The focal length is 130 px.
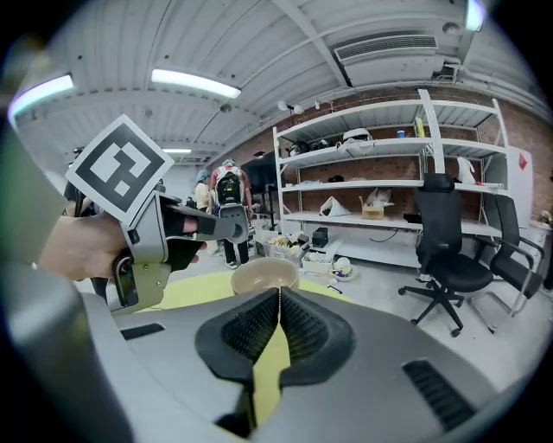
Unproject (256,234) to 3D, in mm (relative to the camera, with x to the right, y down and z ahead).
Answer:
(-390, 199, 2103)

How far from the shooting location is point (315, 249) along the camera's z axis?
5.777ft

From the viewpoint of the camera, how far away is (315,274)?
1472 mm

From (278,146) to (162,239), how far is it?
217.5cm

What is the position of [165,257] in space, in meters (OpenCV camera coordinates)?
(-0.107, 0.033, 0.098)

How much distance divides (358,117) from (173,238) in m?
2.077

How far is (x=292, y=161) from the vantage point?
6.013ft

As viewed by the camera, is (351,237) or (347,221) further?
(351,237)

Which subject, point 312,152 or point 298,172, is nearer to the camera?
point 312,152

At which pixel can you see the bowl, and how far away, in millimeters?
(264, 278), 258 millimeters

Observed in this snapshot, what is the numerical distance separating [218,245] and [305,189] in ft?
6.393

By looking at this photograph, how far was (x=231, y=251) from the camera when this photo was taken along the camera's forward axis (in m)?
1.738

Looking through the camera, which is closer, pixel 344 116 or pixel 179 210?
pixel 179 210

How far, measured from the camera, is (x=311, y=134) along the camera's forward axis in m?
1.860

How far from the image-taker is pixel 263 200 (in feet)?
9.383

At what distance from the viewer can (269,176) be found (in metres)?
2.410

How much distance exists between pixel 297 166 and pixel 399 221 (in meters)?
1.877

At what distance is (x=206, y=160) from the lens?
4.710 meters
